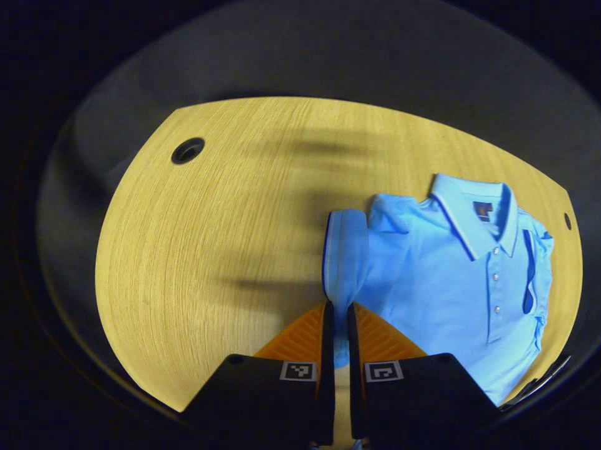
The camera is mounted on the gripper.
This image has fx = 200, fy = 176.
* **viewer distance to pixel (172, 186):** 0.220 m
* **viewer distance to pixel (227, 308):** 0.165 m
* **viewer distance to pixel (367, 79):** 0.198 m
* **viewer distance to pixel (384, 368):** 0.055 m
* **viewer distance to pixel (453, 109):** 0.196 m
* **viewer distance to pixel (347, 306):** 0.136 m
